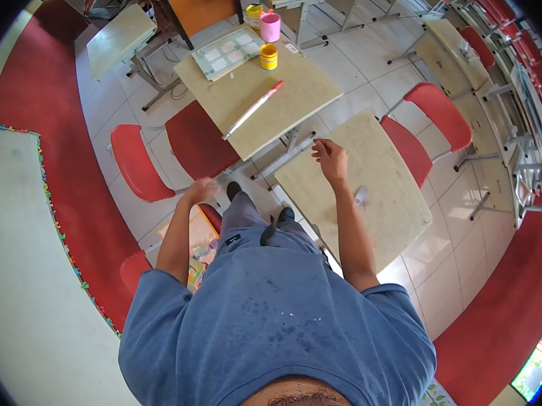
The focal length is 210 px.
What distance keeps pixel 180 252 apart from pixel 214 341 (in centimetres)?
30.7

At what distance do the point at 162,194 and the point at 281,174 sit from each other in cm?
56.3

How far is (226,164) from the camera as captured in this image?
1.053m

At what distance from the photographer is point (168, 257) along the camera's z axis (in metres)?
0.421

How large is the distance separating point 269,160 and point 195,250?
2.626 feet

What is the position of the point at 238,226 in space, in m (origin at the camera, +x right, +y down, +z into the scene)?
(-0.102, 0.073, 0.647)

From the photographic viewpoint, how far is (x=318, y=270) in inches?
14.96

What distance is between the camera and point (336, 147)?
0.483 metres

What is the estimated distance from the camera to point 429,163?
1.066 meters

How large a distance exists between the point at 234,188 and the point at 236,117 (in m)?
0.782

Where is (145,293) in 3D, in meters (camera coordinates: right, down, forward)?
(-0.201, 0.142, 0.265)

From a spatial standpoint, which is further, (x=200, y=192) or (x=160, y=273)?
(x=200, y=192)

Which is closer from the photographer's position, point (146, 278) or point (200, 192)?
point (146, 278)

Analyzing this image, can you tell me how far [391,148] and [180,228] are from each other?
85.4 cm

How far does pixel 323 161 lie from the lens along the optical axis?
492 millimetres

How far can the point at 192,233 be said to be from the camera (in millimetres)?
1085

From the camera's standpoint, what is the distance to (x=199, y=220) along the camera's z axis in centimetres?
109.3

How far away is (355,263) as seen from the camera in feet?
1.364

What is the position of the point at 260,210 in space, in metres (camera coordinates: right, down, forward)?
(-0.079, 0.059, 1.560)

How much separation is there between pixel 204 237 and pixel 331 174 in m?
0.835
